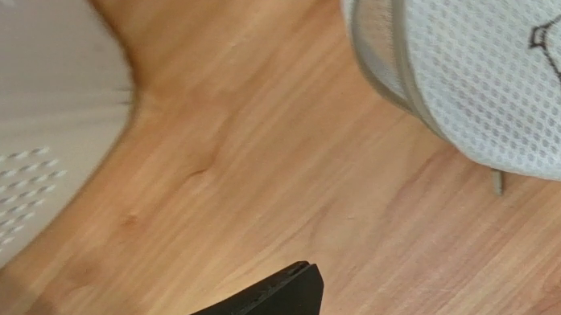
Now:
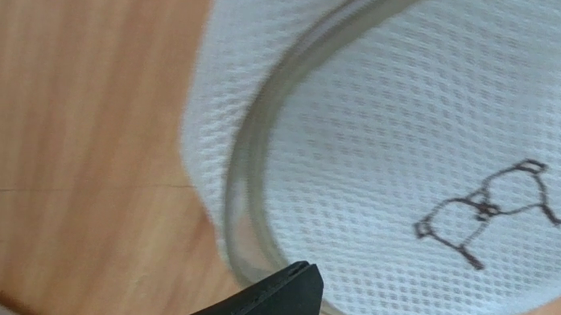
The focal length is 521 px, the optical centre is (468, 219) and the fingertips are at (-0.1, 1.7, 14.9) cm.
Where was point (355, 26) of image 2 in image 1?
out of view
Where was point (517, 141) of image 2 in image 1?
out of view
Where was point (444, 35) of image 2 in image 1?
out of view
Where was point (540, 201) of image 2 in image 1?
out of view
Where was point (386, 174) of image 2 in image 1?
out of view
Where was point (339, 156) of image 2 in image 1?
out of view
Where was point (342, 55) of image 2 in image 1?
out of view
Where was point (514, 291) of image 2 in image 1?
out of view
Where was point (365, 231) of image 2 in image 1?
[487, 18]
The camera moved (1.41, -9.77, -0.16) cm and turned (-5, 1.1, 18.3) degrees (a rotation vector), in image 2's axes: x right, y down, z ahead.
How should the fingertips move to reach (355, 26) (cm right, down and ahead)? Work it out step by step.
Same point in image 1: out of view, so can't triangulate
Depth ≈ 15.5 cm
Right of the camera = (x - centre x) · depth / focal length = (355 - 468) · 15.5 / 521 = -3.4 cm
Down from the camera = (y - centre y) · depth / focal length = (26 - 219) · 15.5 / 521 = -5.7 cm
Offset = (right, down, depth) - fingertips = (-3.4, -5.7, 15.5) - (-0.1, 1.7, 14.9) = (-3.3, -7.4, 0.6) cm
Between the fingers? no
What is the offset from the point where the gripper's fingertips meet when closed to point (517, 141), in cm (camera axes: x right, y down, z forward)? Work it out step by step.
Same point in image 1: out of view, so can't triangulate
Depth ≈ 17.8 cm
Right of the camera = (x - centre x) · depth / focal length = (517 - 468) · 17.8 / 521 = 1.7 cm
Down from the camera = (y - centre y) · depth / focal length = (141 - 219) · 17.8 / 521 = -2.7 cm
Offset = (right, down, depth) - fingertips = (1.7, -2.7, 17.8) - (-0.1, 1.7, 14.9) = (1.8, -4.4, 2.9) cm
Between the fingers? no
